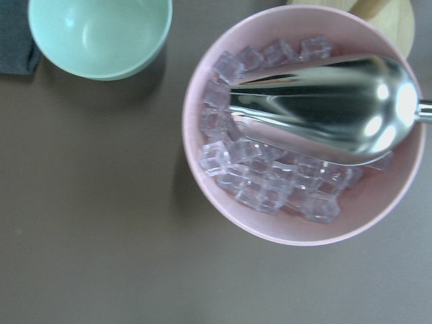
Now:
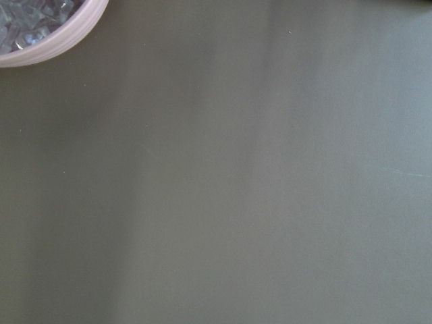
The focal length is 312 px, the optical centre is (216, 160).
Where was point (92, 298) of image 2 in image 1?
out of view
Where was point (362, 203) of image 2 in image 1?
out of view
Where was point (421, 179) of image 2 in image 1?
out of view
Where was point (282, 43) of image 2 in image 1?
out of view
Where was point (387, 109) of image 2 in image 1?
out of view
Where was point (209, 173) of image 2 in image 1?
out of view
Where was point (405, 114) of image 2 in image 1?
out of view
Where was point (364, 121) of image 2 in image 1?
out of view
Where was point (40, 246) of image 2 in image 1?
out of view
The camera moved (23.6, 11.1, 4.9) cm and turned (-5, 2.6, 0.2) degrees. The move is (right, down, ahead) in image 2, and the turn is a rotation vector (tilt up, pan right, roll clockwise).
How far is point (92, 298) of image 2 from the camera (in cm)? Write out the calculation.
Same point in image 1: out of view, so can't triangulate
Estimated depth: about 30.8 cm
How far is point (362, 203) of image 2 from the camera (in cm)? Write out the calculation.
Same point in image 1: out of view, so can't triangulate
Estimated depth: about 32.7 cm
